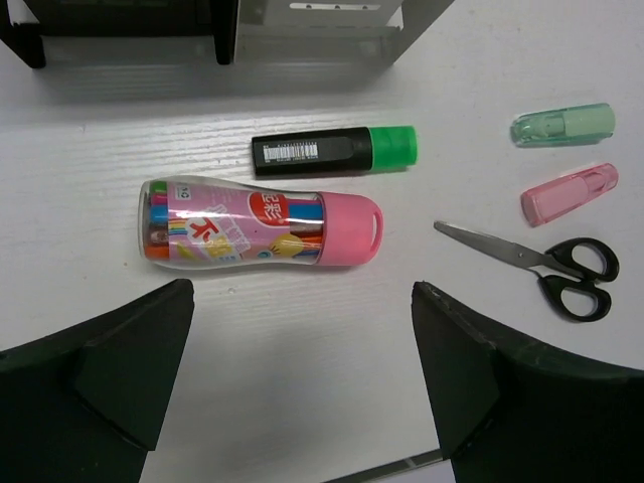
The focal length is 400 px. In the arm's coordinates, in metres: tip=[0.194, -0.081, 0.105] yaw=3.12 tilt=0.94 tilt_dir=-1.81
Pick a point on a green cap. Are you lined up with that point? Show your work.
Green cap: pixel (394, 145)
Going straight down, the gripper lands at: (262, 276)
Error right in the picture ≈ 0.080 m
Error up in the picture ≈ 0.082 m
Picture right, in the arm's axes = (cos(yaw), sin(yaw)) = (cos(3.12), sin(3.12)) = (-1.000, 0.022)
Picture up, in the arm's axes = (-sin(yaw), cos(yaw)) = (-0.022, -1.000)
Move = error right × picture right + error up × picture up = 0.080 × (-1.000, 0.022) + 0.082 × (-0.022, -1.000) = (-0.082, -0.080) m
New position = tip + move = (0.194, -0.081) + (-0.082, -0.080) = (0.112, -0.161) m
Distance to move = √((-0.082)² + (-0.080)²) = 0.115 m
Lined up (within 0.02 m)? 0.115 ≥ 0.02, so no
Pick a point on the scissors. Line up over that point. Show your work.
Scissors: pixel (557, 259)
Going straight down, the gripper lands at: (262, 276)
Error right in the picture ≈ 0.218 m
Error up in the picture ≈ 0.010 m
Picture right, in the arm's axes = (cos(yaw), sin(yaw)) = (cos(3.12), sin(3.12)) = (-1.000, 0.022)
Picture up, in the arm's axes = (-sin(yaw), cos(yaw)) = (-0.022, -1.000)
Move = error right × picture right + error up × picture up = 0.218 × (-1.000, 0.022) + 0.010 × (-0.022, -1.000) = (-0.218, -0.005) m
New position = tip + move = (0.194, -0.081) + (-0.218, -0.005) = (-0.024, -0.086) m
Distance to move = √((-0.218)² + (-0.005)²) = 0.218 m
Lined up already (within 0.02 m)? 0.218 ≥ 0.02, so no
